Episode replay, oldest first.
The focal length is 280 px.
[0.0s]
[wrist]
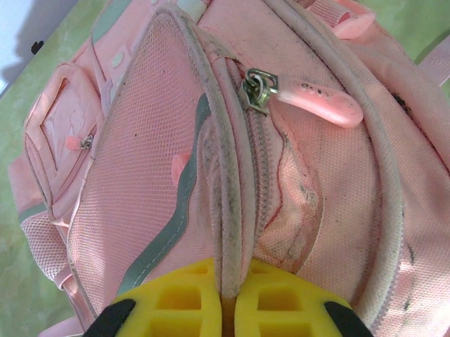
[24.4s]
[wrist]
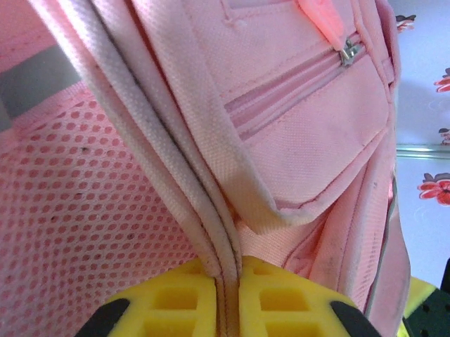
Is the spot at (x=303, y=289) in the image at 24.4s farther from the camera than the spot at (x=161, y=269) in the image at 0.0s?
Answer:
No.
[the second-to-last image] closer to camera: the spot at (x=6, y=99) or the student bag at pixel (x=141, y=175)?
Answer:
The student bag at pixel (x=141, y=175).
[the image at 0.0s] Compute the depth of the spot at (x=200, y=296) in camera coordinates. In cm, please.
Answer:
~6.7 centimeters.
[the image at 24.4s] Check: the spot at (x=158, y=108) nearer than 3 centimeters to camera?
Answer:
No.
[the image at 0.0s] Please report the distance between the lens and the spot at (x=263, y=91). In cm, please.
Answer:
~8.0 centimeters.
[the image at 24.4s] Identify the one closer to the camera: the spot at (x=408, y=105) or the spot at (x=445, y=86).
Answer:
The spot at (x=445, y=86).
